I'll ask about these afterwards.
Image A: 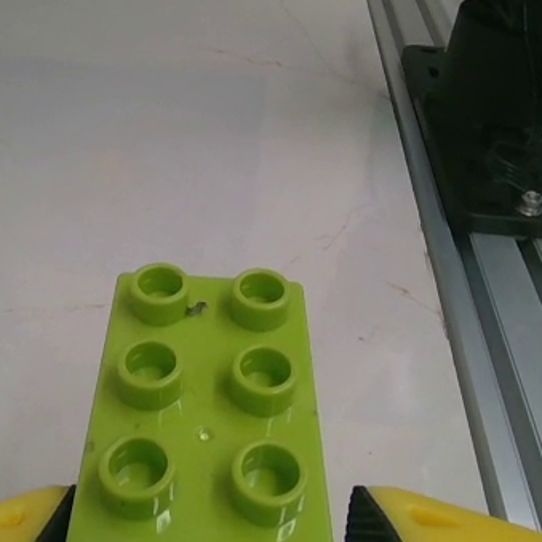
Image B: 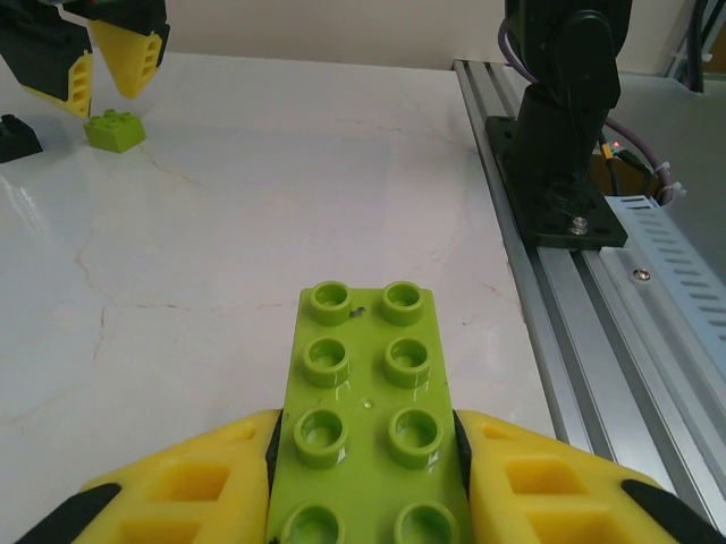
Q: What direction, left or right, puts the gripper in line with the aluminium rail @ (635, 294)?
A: right
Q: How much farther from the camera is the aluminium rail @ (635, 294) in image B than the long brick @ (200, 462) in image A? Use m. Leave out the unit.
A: 0.185
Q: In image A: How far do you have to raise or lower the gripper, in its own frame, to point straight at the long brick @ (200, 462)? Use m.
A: up: 0.014
